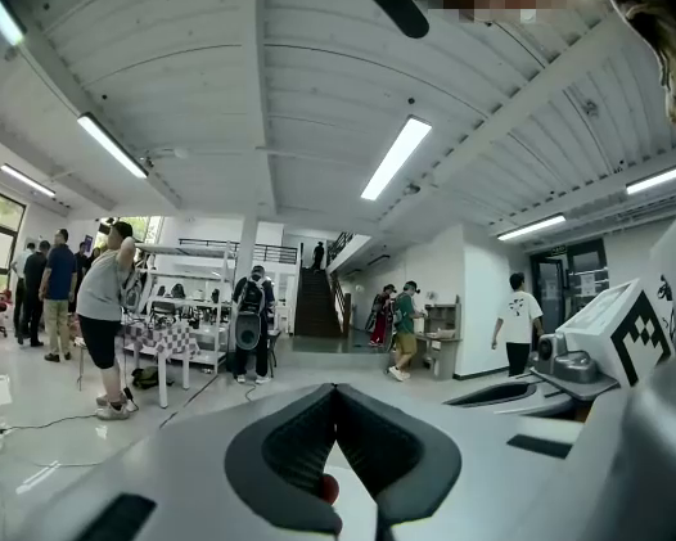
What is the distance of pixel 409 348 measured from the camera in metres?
2.82

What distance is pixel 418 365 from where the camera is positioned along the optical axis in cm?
337.2

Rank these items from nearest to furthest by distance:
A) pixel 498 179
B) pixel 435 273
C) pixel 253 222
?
pixel 498 179 < pixel 253 222 < pixel 435 273

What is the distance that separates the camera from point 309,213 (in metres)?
3.50

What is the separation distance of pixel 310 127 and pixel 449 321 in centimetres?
353.4

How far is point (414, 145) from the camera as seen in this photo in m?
1.45

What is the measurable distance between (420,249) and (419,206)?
146.1cm

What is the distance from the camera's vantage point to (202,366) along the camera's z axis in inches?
92.01

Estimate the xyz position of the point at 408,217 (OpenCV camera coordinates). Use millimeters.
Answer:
(1285, -983, 3456)

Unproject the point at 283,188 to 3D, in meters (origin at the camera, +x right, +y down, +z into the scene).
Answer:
(-0.836, -1.292, 2.870)

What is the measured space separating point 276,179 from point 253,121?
113.2 cm

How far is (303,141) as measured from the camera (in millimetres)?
1952

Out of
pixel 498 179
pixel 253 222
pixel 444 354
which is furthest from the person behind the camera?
pixel 253 222

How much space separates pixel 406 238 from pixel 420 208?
92.4 cm

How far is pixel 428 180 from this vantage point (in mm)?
2320

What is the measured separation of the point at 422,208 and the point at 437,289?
1.60 metres

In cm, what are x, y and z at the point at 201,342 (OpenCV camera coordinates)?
(-234.2, 119.2, 274.0)

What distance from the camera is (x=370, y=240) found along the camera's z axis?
4227mm

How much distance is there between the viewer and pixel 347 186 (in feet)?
9.15

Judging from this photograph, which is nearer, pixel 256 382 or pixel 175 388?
pixel 175 388

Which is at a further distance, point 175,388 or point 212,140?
point 212,140

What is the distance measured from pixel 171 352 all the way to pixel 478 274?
4537mm
